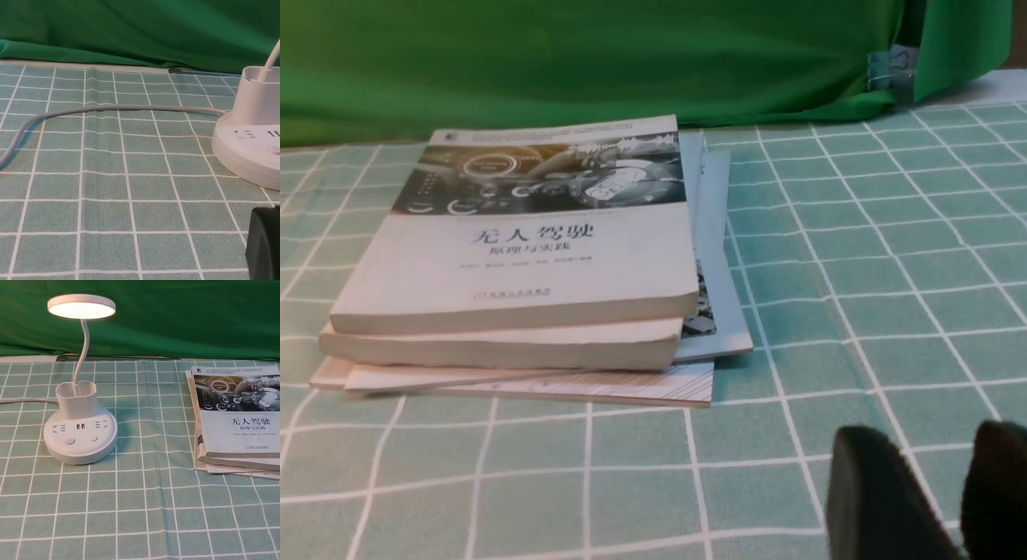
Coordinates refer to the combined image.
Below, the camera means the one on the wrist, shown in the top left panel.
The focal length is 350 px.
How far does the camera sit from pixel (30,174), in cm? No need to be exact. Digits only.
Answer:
33
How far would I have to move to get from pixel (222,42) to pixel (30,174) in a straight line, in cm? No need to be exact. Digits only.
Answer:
39
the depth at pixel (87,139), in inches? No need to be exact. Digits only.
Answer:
15
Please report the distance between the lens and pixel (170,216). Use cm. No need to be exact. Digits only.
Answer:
31
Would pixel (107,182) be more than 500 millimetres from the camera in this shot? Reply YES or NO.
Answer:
NO.
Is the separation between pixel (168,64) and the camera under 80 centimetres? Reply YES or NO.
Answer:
YES.
